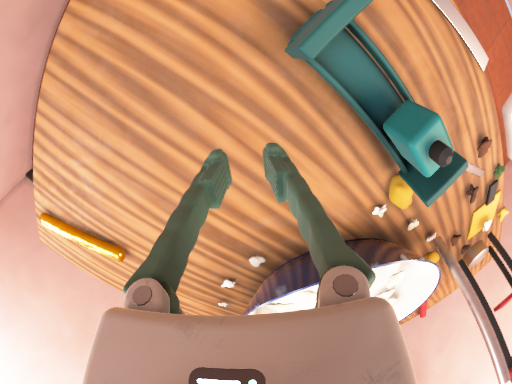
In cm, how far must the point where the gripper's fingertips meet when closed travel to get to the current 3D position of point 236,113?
12.1

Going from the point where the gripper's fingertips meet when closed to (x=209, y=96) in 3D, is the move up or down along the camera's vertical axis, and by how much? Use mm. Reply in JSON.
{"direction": "up", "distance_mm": 97}

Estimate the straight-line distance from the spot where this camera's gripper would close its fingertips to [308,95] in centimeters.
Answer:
14.6

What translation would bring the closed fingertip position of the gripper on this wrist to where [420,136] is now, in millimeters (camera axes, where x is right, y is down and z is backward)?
(177, -35, 0)

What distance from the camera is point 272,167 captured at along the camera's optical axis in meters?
0.144

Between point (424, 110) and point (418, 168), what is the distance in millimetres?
69

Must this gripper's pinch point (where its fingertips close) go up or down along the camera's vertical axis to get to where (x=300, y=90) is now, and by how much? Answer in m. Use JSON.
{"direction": "up", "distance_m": 0.105}

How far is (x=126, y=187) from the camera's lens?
327mm

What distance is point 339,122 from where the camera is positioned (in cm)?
27.3

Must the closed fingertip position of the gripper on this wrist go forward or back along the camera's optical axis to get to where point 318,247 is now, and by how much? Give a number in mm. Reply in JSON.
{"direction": "back", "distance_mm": 84}

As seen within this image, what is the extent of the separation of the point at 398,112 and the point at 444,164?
8.5 cm

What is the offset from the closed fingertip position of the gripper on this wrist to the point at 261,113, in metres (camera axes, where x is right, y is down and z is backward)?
(0.014, -0.078, -0.091)

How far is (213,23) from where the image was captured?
198 mm

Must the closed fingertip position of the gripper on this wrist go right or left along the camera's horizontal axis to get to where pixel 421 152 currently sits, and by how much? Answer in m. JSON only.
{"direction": "right", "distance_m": 0.184}

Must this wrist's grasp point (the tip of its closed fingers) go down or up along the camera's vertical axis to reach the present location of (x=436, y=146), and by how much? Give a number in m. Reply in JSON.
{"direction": "up", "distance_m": 0.026}

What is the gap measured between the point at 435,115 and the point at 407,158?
0.076 metres

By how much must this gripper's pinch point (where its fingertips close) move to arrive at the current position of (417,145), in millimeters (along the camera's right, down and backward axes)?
(174, -26, -4)

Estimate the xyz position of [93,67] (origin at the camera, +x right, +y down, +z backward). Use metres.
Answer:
(-0.227, -0.174, -0.209)

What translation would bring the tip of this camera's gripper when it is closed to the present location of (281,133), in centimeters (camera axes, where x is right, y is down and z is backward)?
(4.1, -5.6, -10.8)

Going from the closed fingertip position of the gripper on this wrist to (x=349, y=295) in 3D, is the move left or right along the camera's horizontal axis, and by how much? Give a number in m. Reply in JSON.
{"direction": "right", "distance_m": 0.039}
